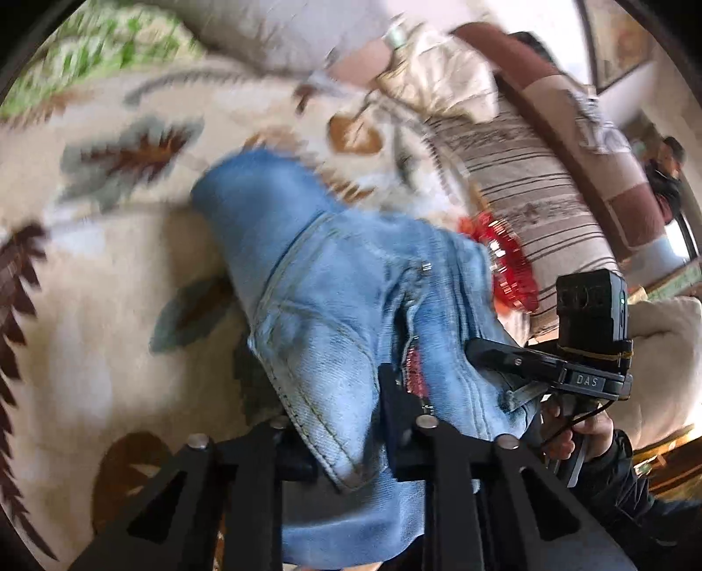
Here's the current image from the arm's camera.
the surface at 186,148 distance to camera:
18 cm.
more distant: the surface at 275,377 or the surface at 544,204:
The surface at 544,204.
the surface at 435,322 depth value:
15 cm.
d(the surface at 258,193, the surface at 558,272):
57 cm.
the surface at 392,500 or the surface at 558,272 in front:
The surface at 392,500.
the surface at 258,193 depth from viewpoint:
12 cm.
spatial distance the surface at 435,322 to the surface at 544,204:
56 cm.
